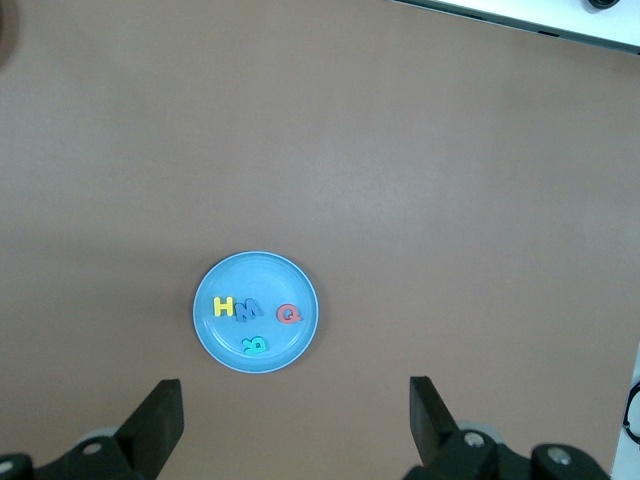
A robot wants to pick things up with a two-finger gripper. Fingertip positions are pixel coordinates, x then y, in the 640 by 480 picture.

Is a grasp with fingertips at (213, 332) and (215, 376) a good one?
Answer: No

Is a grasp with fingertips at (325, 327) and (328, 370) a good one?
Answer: No

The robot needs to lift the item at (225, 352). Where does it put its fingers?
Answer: [[247, 323], [249, 295]]

